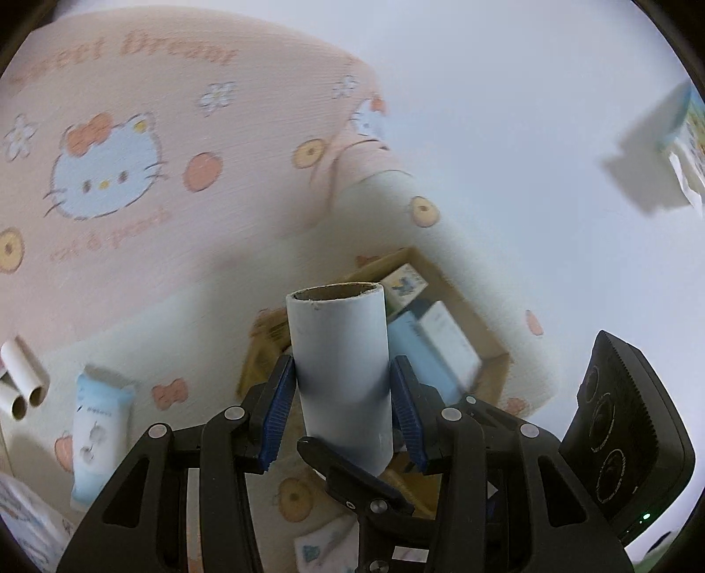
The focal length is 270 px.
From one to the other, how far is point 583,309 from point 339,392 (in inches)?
20.70

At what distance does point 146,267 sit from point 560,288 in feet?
2.395

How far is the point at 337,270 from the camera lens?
55.0 centimetres

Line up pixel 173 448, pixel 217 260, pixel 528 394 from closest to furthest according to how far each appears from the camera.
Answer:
pixel 173 448, pixel 528 394, pixel 217 260

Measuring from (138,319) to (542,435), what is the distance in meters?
0.462

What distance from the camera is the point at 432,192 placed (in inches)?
17.97

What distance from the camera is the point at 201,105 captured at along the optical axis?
28.2 centimetres

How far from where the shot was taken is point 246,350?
0.389m

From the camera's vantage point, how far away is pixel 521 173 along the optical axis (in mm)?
397

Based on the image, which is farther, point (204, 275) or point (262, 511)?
point (204, 275)

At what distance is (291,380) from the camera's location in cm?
11.3

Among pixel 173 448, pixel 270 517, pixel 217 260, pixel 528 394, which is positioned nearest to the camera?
pixel 173 448

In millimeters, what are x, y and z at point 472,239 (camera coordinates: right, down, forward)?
(206, -95, 422)

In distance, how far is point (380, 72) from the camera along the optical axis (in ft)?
1.537

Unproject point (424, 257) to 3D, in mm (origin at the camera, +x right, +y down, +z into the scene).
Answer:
(119, -60, 421)

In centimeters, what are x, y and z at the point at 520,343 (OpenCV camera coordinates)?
(26.8, 7.7, 36.4)

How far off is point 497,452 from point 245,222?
50.4 centimetres

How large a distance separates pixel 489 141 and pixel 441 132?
0.343 feet

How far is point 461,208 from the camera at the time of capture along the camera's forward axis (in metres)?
0.456

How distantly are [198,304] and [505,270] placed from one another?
1.694ft

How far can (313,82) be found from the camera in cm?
38.3

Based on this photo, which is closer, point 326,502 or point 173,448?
point 173,448

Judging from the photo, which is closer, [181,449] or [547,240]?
[181,449]
